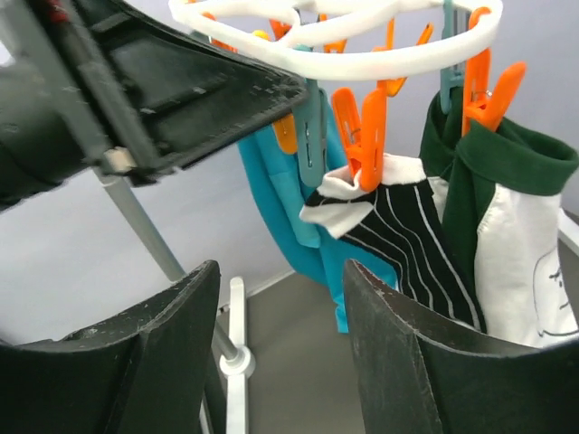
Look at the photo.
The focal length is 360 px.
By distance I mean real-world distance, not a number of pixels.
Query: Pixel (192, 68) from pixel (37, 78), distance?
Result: They're about 2.5 inches apart.
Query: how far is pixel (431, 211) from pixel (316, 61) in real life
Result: approx 4.7 inches
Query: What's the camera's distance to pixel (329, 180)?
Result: Depth: 8.9 inches.
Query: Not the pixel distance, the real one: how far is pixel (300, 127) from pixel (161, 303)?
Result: It comes to 5.7 inches.
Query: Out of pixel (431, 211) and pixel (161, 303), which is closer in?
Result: Should be pixel (161, 303).
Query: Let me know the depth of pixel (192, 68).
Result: The depth is 6.2 inches.
